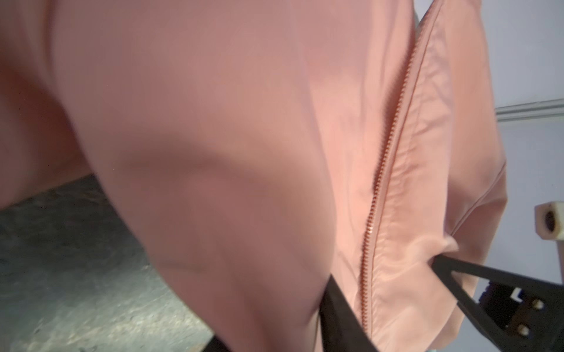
The direct distance between pixel column 84, row 288 and the zipper at column 389, row 146 works out to 18.1 centimetres.
The z-distance from the camera to the zipper at column 389, row 146 is 12.6 centimetres.
In this photo, of pixel column 384, row 290 and pixel column 93, row 189, the more distant one is pixel column 384, row 290.
A straight line from pixel column 121, row 333 to pixel column 93, row 189 would be 7.5 centimetres long.
The estimated depth of pixel column 121, row 333 from the camera is 10.7 centimetres.
The distance from the camera to pixel column 83, row 240 is 9.6 centimetres.
